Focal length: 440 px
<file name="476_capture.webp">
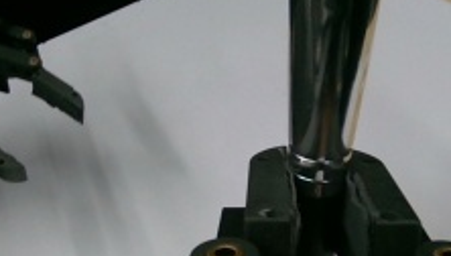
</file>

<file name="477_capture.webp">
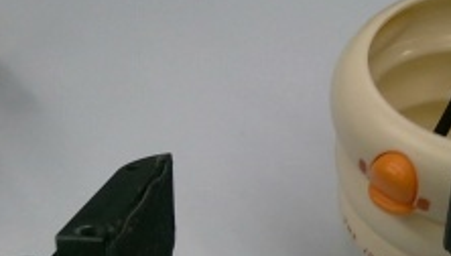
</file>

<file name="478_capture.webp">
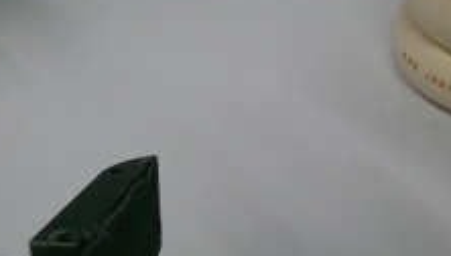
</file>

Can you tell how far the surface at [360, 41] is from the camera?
24.4 centimetres
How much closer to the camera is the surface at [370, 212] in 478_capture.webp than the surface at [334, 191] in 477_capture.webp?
5.2 centimetres
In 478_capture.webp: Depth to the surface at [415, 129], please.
19.8 centimetres
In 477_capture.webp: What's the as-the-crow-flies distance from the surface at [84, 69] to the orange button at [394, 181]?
28.8 centimetres
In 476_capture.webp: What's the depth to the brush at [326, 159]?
8.9 centimetres
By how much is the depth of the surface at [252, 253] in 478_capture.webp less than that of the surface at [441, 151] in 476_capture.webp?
12.4 centimetres
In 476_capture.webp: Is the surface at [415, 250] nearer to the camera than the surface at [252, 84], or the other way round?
the surface at [415, 250]
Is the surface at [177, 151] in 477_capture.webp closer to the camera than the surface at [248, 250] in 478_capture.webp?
no
